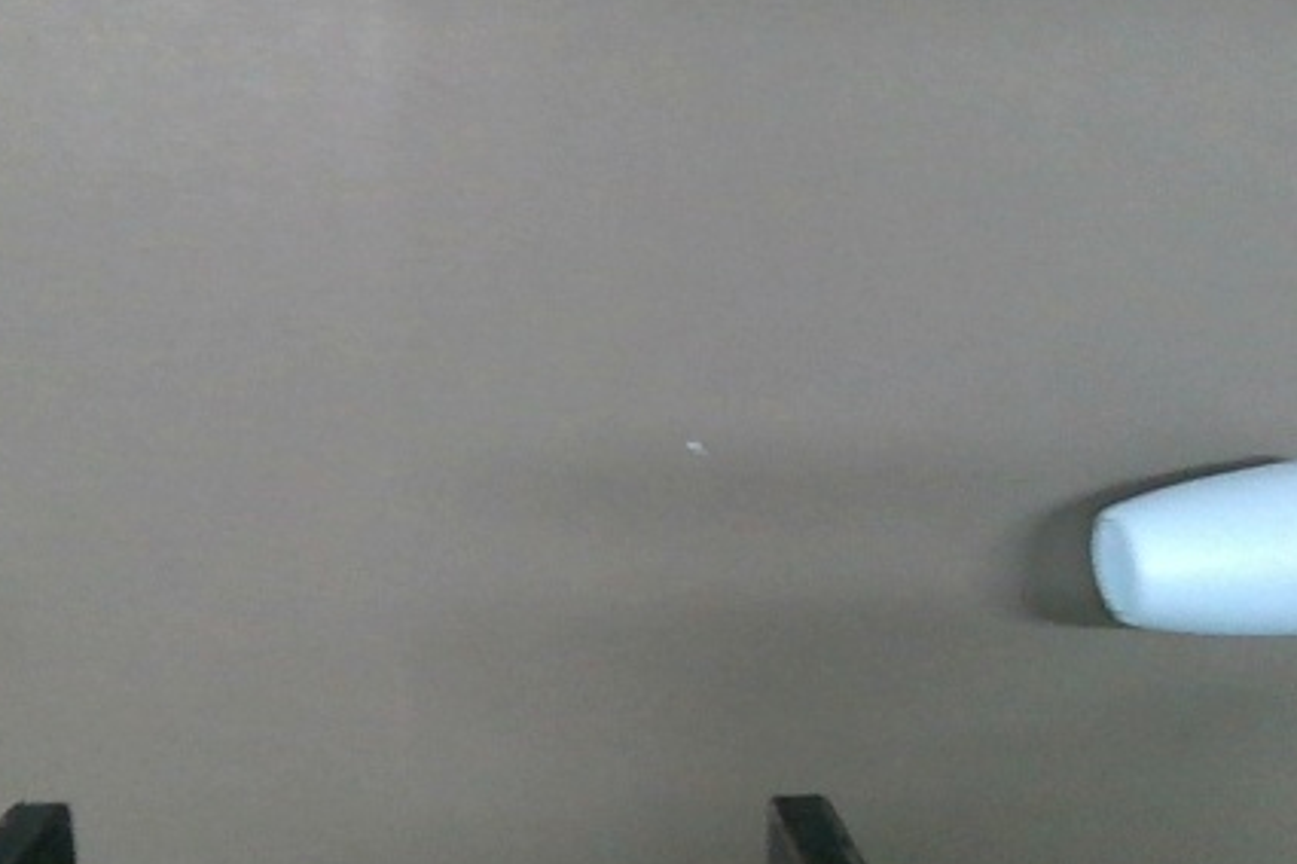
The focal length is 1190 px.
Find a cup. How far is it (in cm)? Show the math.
Pixel: (1261, 548)
Opposite edges: (1251, 470), (1270, 633)
Size in the image = √((1270 − 1251)² + (633 − 470)²) = 164 px
Real size ≈ 7.1 cm
Depth = focal length × real size ÷ size in the image = 1190 × 7.1 ÷ 164 = 51.5 cm
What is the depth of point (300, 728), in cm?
57.2
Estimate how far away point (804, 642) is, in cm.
56.4
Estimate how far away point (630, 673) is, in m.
0.566
